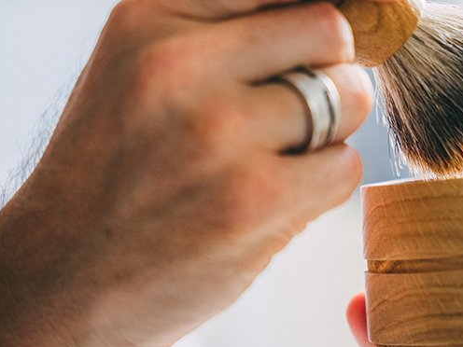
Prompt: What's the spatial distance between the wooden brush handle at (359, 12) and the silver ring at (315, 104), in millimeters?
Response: 36 millimeters

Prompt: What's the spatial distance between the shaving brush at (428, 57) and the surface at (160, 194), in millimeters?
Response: 94 millimeters

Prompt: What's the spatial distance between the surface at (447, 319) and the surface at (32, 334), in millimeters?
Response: 110 millimeters

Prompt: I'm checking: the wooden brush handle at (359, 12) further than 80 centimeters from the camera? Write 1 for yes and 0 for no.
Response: 0

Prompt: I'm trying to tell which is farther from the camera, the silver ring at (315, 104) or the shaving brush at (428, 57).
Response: the shaving brush

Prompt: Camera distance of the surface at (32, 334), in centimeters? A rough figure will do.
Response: 29 centimeters

